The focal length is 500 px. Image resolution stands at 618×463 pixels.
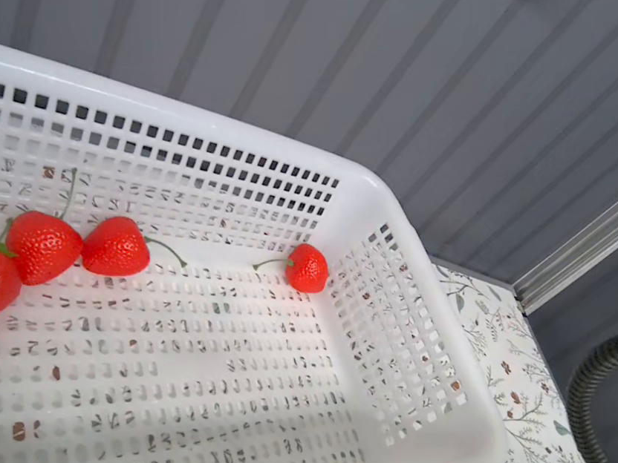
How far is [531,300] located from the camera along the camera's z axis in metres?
0.773

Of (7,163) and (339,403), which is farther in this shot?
(339,403)

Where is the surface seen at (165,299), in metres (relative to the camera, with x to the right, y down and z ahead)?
(-0.104, 0.049, 0.373)

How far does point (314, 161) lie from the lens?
1.308 feet

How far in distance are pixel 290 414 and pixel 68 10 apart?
327 millimetres

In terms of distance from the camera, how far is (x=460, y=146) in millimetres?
566

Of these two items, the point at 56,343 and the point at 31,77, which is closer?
the point at 31,77

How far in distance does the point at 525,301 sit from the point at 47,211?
68.9cm

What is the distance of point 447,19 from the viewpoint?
46.0cm

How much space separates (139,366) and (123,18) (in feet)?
0.828

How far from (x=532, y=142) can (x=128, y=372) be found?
0.489 m

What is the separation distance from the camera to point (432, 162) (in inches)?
22.67

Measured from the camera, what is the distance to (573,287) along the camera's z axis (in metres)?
0.729

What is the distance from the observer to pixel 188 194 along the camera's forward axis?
1.227ft

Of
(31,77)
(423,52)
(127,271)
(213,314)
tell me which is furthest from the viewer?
(423,52)

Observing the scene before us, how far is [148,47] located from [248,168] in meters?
0.142

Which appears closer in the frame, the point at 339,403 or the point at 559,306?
the point at 339,403

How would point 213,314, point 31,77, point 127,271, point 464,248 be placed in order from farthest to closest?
1. point 464,248
2. point 213,314
3. point 127,271
4. point 31,77

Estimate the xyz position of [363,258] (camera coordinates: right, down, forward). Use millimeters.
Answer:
(49, 24, 439)

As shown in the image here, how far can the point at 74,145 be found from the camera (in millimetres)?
317

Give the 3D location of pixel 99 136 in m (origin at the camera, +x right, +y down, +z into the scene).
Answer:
(-0.125, -0.051, 0.325)

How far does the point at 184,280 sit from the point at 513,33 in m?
0.365

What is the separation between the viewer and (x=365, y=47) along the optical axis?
1.531 ft
